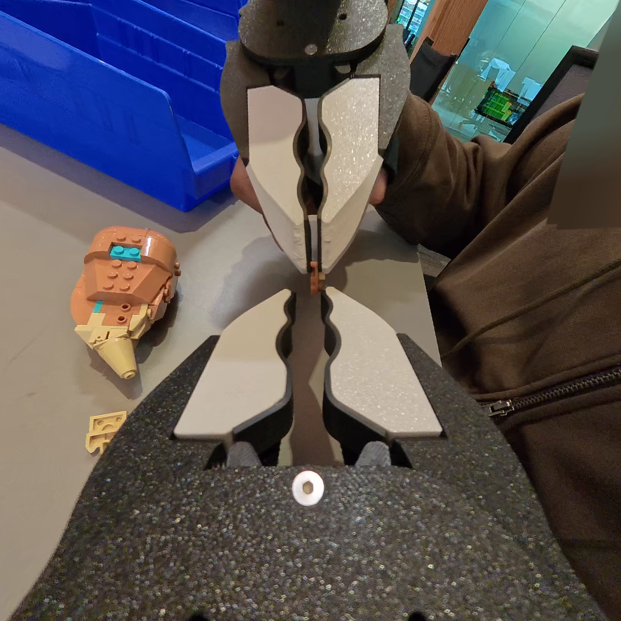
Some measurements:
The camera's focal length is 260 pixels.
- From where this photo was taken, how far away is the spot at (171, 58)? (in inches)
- 13.5 in
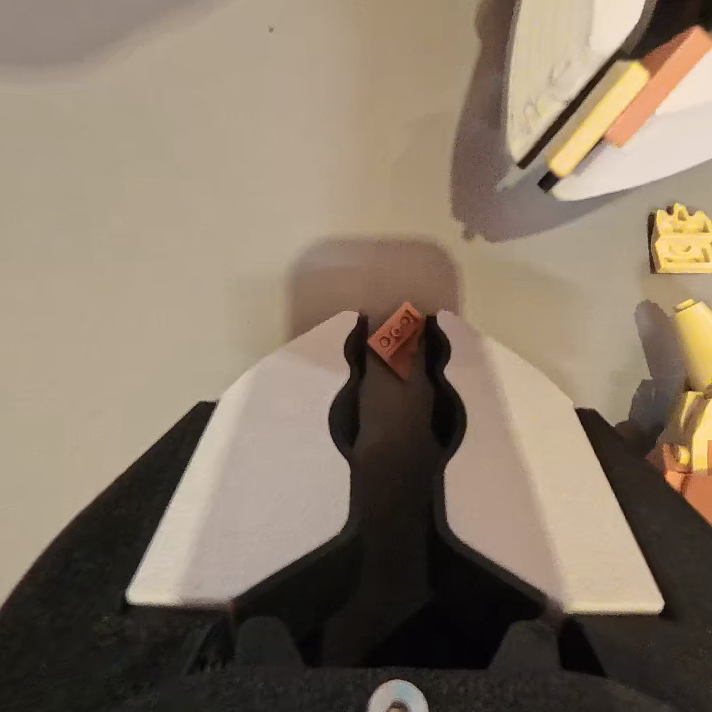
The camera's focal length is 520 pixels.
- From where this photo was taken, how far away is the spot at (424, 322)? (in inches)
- 5.8 in
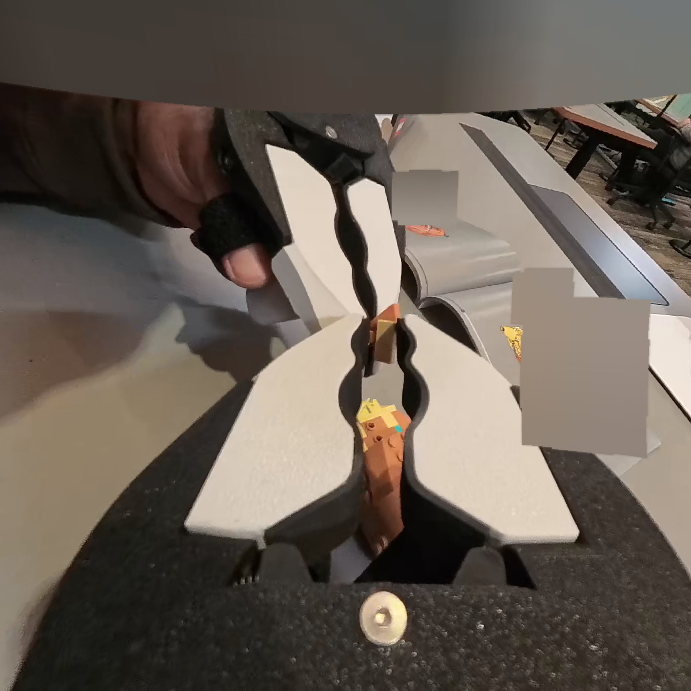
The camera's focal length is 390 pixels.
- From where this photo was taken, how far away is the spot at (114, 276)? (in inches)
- 10.2 in
